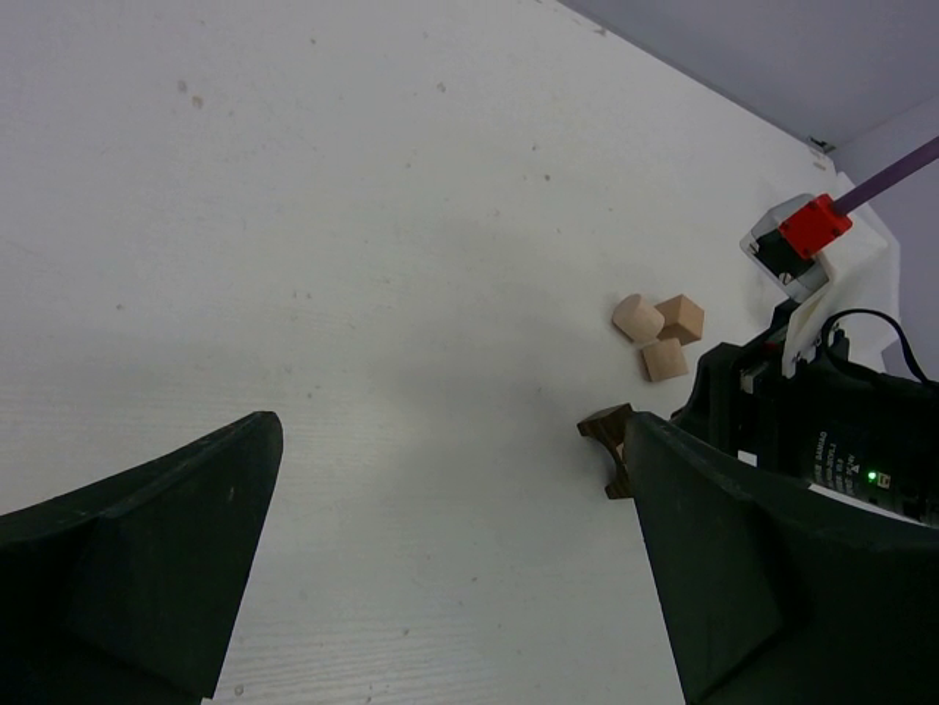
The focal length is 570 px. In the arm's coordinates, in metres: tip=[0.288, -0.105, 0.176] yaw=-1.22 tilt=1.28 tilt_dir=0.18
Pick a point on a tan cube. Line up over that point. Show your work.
Tan cube: pixel (682, 315)
Spot straight below the gripper: (281, 522)
Error right in the image ≈ 0.290 m
Error up in the image ≈ 0.177 m
Image right, in the arm's axes = (cos(yaw), sin(yaw)) = (cos(-1.22), sin(-1.22)) = (0.344, -0.939)
Image up, in the arm's axes = (-sin(yaw), cos(yaw)) = (0.939, 0.344)
Move = error right · image right + error up · image up = 0.290 · (0.344, -0.939) + 0.177 · (0.939, 0.344) = (0.266, -0.211) m
New position = tip + move = (0.288, -0.105) + (0.266, -0.211) = (0.554, -0.316) m
Distance to move = √(0.266² + (-0.211)²) = 0.340 m
Lined up to begin with (within 0.02 m)? 0.340 ≥ 0.02, so no
